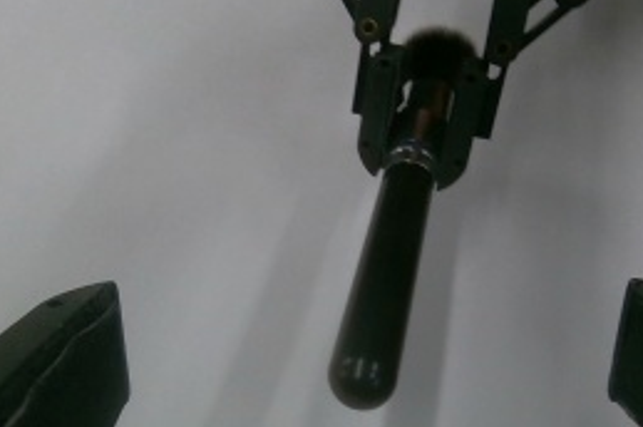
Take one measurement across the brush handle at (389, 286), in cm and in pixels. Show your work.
Physical span ≈ 1.4 cm
Edges: (354, 280), (410, 291)
Apparent span = √((410 − 354)² + (291 − 280)²) = 57 px
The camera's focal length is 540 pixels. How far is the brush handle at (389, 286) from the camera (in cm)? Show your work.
Distance = focal length × physical span ÷ apparent span = 540 × 1.4 ÷ 57 = 13.3 cm
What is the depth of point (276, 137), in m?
0.265
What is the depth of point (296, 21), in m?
0.314
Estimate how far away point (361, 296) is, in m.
0.134
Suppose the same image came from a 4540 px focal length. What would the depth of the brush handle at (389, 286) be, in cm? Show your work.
Distance = focal length × physical span ÷ apparent span = 4540 × 1.4 ÷ 57 = 111.5 cm
